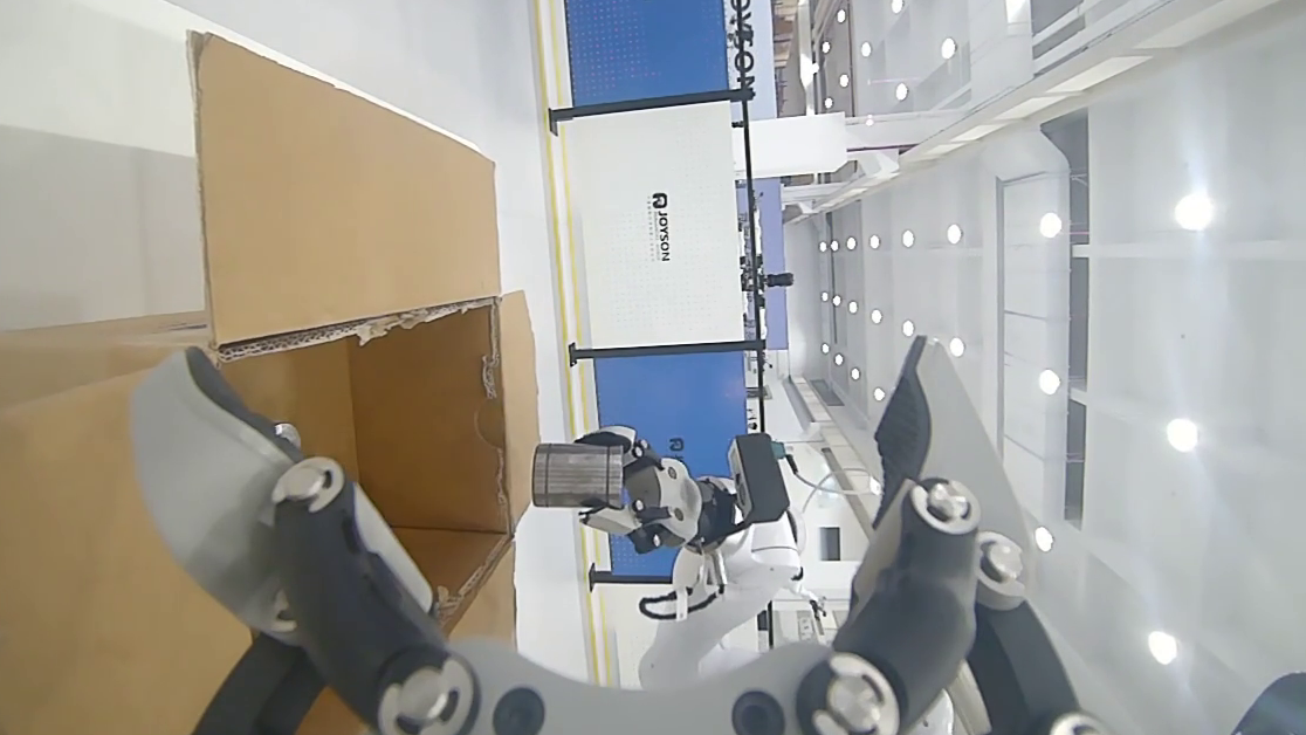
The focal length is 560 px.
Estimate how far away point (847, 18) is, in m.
6.69
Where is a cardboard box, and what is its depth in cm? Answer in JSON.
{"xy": [355, 318], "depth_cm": 28.1}
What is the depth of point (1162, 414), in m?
3.77
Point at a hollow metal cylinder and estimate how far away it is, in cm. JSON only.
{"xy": [574, 478], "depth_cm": 44.0}
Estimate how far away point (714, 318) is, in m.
3.18
